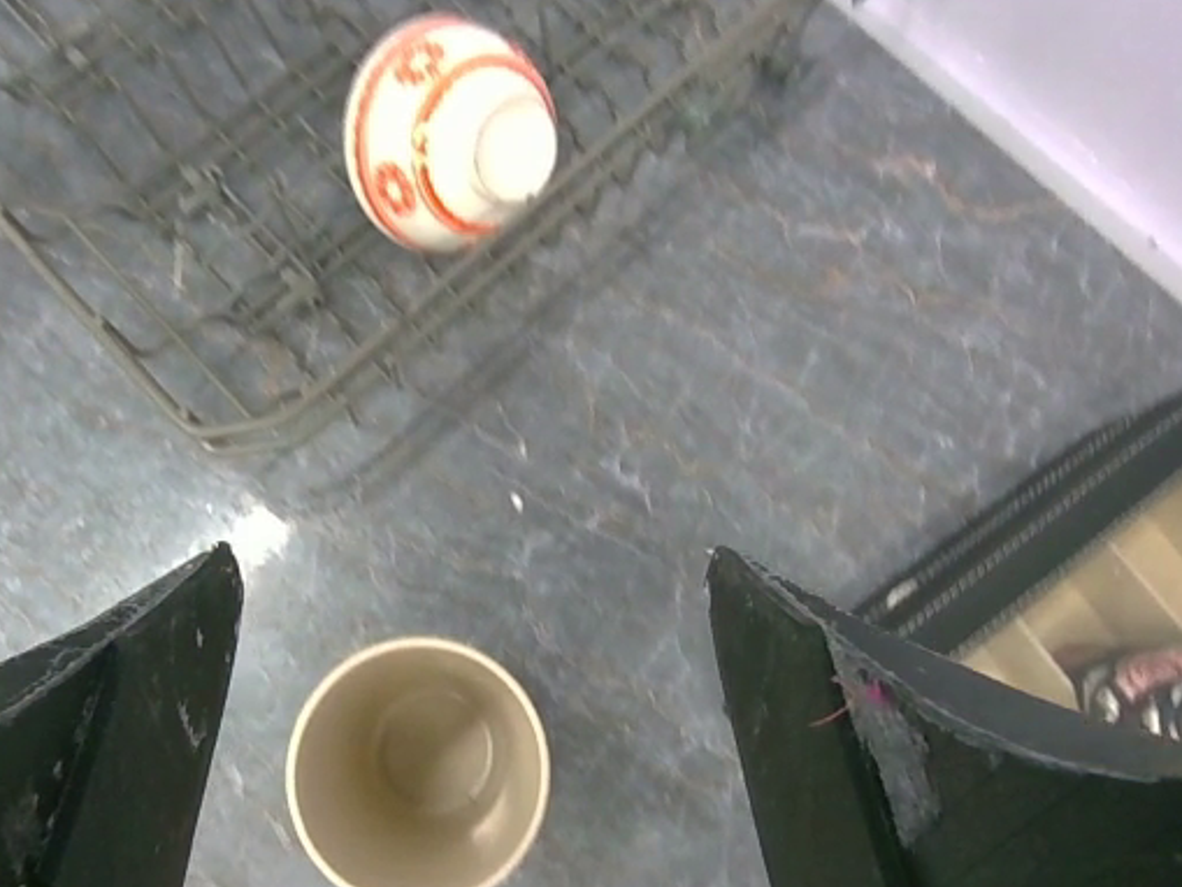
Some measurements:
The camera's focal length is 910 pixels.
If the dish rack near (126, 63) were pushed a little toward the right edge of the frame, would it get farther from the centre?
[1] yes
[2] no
[2] no
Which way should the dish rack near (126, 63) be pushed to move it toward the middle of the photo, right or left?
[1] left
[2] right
[2] right
